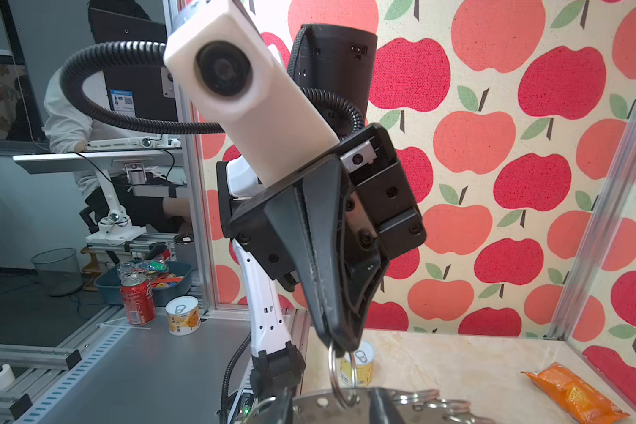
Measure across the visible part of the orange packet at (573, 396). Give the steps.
Physical size ≈ 7.4 cm
Edges: (564, 409), (585, 381)
Apparent size = √((585 - 564)² + (409 - 381)²) = 35 px
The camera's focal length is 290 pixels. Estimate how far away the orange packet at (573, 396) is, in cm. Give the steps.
Depth = focal length · physical size / apparent size = 290 · 7.4 / 35 = 61.3 cm
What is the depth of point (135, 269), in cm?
86.8
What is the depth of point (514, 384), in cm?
63.8
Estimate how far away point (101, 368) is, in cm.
62.2
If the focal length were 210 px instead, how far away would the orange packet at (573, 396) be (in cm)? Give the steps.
Depth = focal length · physical size / apparent size = 210 · 7.4 / 35 = 44.4 cm
